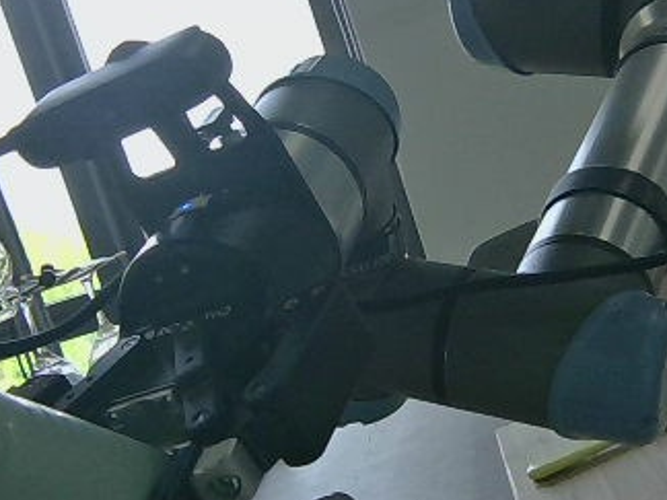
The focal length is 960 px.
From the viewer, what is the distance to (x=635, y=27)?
64.4 centimetres

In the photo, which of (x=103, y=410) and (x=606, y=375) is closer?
(x=103, y=410)

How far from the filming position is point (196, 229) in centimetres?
33.8

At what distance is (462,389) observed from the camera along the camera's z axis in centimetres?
43.1

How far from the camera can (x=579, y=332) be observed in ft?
1.332

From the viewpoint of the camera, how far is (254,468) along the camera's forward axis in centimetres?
26.1

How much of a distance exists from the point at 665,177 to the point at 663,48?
129mm

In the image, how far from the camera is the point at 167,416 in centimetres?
29.4

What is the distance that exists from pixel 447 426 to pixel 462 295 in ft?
1.684

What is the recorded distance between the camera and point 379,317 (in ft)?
1.444

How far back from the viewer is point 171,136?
353mm

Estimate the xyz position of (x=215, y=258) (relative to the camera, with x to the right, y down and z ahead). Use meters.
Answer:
(-0.040, 0.003, 0.327)

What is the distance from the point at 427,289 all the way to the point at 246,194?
0.376 feet

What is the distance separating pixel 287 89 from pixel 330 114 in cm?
3.0

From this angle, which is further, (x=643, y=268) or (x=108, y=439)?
(x=643, y=268)

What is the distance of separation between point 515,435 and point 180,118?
20.54 inches

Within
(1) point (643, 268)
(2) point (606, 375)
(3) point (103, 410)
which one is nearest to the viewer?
(3) point (103, 410)

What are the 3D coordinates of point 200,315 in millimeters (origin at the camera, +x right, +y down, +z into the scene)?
(-44, 22, 321)

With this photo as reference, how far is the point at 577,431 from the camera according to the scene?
415mm

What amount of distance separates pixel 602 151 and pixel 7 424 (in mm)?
389

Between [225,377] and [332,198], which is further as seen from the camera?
[332,198]

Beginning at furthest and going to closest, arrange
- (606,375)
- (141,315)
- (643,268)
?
(643,268) → (606,375) → (141,315)

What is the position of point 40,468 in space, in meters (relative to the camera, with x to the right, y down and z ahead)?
(-0.070, 0.052, 0.235)
